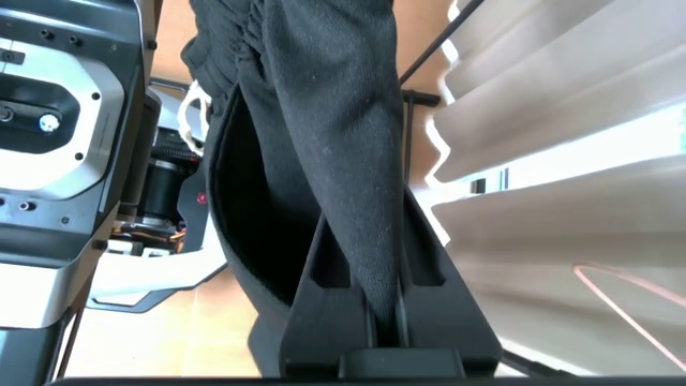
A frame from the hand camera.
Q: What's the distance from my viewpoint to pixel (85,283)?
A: 335 millimetres
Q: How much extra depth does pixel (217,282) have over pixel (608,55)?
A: 412 millimetres
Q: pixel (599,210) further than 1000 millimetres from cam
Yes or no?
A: no
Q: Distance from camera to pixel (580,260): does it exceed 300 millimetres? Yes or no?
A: yes
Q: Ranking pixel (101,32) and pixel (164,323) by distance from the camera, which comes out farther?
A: pixel (164,323)
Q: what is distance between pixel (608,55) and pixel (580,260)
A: 426 millimetres
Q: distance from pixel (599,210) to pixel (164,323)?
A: 1195 millimetres
